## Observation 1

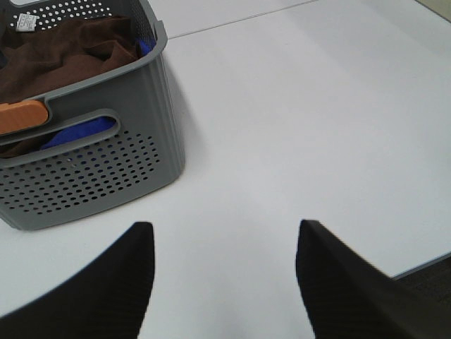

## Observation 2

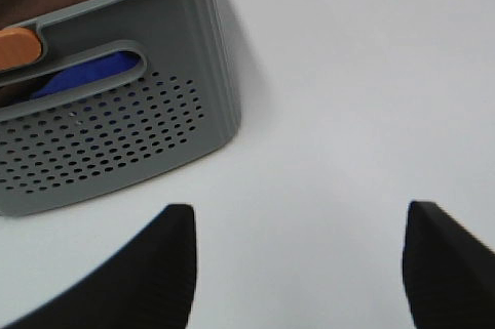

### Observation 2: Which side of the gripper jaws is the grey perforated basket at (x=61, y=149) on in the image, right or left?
left

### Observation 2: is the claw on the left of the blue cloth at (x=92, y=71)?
no

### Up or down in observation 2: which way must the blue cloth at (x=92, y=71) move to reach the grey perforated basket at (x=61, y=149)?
down

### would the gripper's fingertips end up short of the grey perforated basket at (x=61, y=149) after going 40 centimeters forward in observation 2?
no

